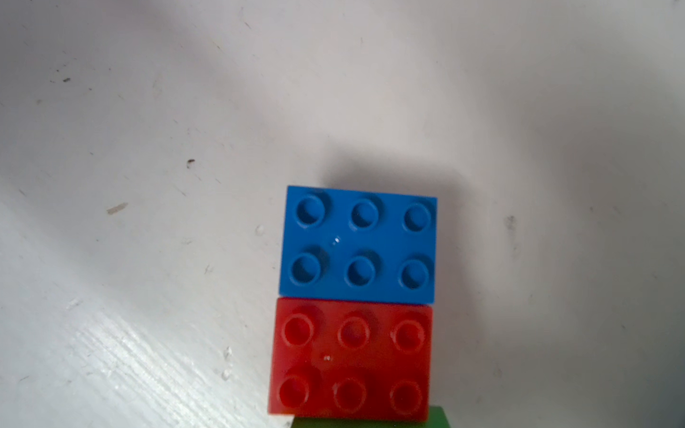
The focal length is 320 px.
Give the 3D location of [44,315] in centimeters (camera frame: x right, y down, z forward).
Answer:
(-10.9, 3.5, 12.7)

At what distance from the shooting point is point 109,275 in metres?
0.127

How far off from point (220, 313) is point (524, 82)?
0.148 metres

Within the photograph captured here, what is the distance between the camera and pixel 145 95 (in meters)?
0.126

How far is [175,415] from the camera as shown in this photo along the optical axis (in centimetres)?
12.7

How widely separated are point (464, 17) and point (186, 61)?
106mm

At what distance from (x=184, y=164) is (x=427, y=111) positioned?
95 millimetres

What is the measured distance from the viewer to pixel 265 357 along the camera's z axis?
127mm

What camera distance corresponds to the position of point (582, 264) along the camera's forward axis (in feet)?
0.415

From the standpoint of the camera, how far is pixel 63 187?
12.6cm

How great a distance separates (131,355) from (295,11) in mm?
136

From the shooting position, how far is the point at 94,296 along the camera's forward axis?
127mm

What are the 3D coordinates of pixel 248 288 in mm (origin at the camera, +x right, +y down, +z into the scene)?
(-36, 27, 127)

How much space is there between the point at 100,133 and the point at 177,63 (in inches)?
1.44

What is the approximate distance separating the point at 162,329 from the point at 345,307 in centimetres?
8.4

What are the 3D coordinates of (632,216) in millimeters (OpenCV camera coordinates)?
(124, 1, 126)

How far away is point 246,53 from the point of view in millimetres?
126

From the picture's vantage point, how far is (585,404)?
0.127 m
